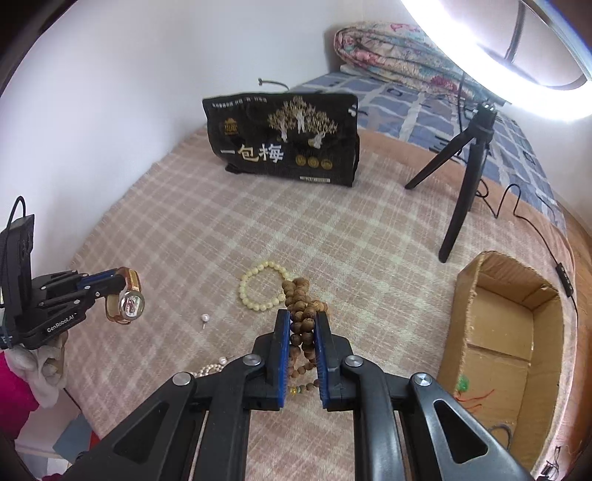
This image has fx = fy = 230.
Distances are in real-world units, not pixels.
[request] How distant is pixel (204, 318) from pixel (245, 295)? Use a full sentence.
[reply] The distance separating pixel (245, 295) and pixel (204, 318) is roughly 0.057 meters.
[request] How far away does pixel (204, 318) sit from the point where this was shot? Use a full sentence.
[reply] Pixel (204, 318) appears at a camera distance of 0.238 meters.
[request] How far back from the lens is pixel (255, 390)? Use a full sentence.
[reply] Pixel (255, 390) is at a depth of 0.065 meters.
